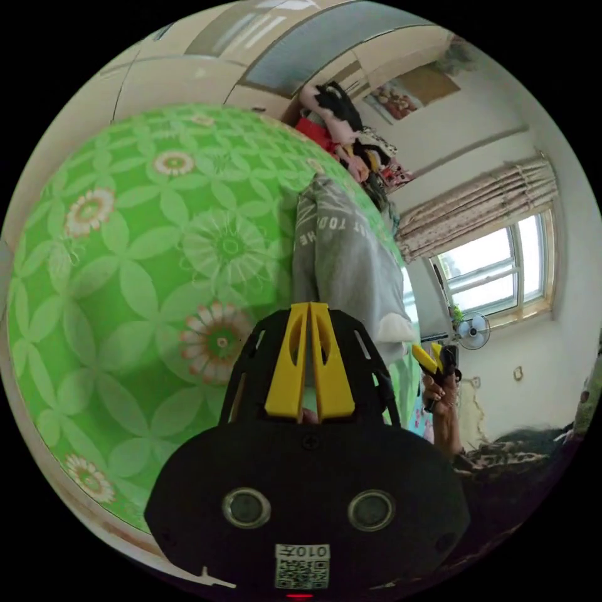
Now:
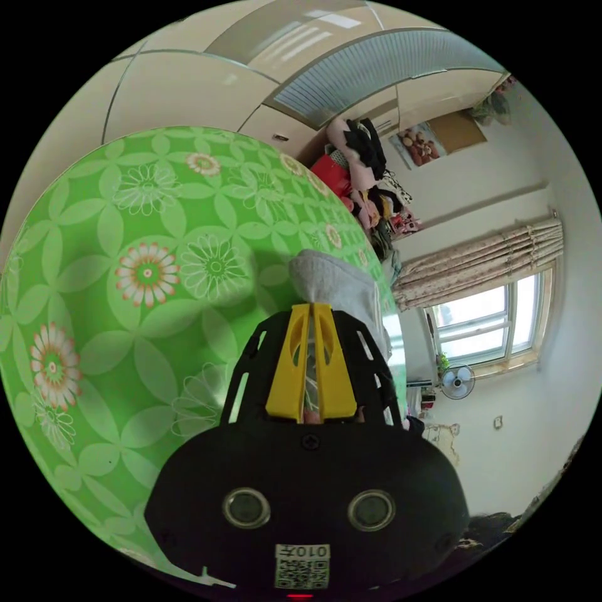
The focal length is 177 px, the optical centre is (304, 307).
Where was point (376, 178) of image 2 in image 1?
[354, 130]
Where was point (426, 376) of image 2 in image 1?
[441, 330]
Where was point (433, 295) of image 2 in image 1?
[436, 242]
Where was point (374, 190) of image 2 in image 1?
[358, 145]
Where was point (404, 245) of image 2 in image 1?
[399, 196]
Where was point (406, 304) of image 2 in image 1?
[411, 255]
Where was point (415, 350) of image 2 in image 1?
[427, 304]
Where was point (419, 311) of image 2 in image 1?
[424, 261]
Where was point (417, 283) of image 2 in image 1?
[418, 231]
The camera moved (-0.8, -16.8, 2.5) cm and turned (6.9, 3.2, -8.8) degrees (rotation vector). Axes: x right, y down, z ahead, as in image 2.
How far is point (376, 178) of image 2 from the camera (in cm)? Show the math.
Match in image 1: (354, 130)
Lens distortion: too large to triangulate
Depth by eye ≈ 87.9 cm
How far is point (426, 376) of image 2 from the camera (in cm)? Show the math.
Match in image 1: (441, 330)
Lens distortion: too large to triangulate
Depth by eye ≈ 247.5 cm
